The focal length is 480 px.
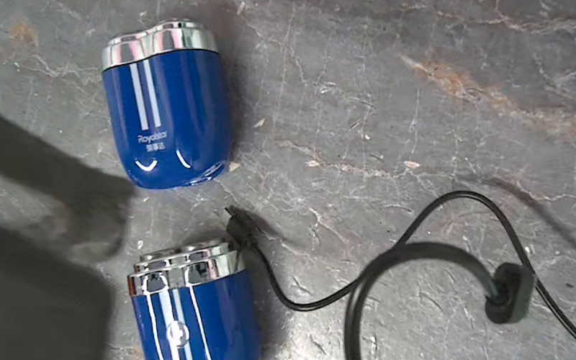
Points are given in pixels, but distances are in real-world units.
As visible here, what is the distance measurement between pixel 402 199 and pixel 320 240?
0.147 ft

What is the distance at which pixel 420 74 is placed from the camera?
8.44 inches

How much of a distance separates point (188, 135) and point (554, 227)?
16.6 cm

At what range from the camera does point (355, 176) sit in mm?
227

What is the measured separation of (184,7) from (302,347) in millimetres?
172

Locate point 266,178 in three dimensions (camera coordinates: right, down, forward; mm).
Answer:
(-9, -1, 245)

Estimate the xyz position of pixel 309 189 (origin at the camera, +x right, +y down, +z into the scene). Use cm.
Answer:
(1.3, 0.5, 23.6)

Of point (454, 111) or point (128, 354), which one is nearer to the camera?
point (454, 111)

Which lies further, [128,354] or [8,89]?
[8,89]

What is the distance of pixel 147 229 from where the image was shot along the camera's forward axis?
0.27 metres

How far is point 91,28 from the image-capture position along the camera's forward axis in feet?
0.94

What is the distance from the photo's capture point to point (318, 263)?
0.769 ft

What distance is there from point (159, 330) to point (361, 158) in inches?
4.63

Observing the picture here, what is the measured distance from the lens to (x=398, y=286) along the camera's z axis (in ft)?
0.72

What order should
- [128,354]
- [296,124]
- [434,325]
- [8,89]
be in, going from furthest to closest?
[8,89] > [128,354] > [296,124] > [434,325]

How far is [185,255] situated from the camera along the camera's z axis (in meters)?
0.23

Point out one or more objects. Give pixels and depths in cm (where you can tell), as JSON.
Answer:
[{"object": "black charging cable", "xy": [349, 314]}, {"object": "small plug", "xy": [241, 223], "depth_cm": 25.0}]

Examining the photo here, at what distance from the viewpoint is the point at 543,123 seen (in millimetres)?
193
